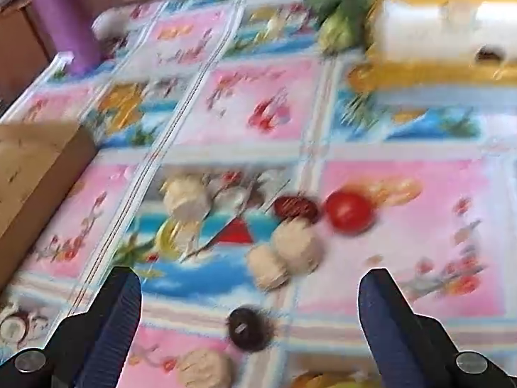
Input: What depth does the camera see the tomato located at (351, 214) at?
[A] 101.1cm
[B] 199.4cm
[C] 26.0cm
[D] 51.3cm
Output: [C]
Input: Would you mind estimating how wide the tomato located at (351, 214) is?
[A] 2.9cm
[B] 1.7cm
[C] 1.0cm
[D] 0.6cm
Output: [A]
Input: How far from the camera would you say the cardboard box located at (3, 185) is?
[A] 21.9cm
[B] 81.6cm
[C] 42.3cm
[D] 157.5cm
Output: [C]
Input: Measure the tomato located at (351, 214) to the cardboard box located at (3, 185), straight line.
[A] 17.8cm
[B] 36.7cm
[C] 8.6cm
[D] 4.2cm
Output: [B]
